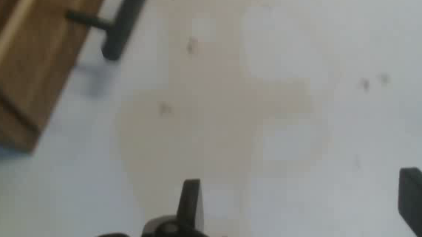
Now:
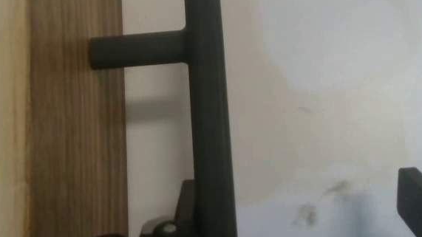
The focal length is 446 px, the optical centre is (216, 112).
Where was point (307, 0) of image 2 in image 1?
out of view
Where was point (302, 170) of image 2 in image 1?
[367, 61]
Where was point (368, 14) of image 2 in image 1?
out of view
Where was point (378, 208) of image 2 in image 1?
[398, 90]
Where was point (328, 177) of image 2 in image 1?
[378, 68]
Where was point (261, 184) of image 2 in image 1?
[344, 60]
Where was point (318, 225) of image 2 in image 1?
[366, 87]
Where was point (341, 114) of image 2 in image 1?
[394, 44]
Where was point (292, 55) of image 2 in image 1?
[379, 10]
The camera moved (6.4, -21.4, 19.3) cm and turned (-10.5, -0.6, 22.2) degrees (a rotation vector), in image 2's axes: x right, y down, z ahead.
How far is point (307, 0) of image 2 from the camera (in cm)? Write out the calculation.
Same point in image 1: out of view, so can't triangulate
Depth by eye: about 25.0 cm
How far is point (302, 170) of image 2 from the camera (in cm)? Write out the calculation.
Same point in image 1: (367, 61)
Lens distortion: small
Without the rotation = (367, 61) rotated by (10.5, 0.6, -22.2) degrees = (332, -81)
Shift in y = -81 - 170 = -251 px
Pixels from centre = -81 - 112 = -193 px
Depth = (focal length * move down - pixels from centre * move ahead) / shift = (446 * (-21.4) - (-193) * 19.3) / (-251) = (-9544.4 - (-3724.9)) / (-251) = -5819.5 / (-251) = 23.2 cm
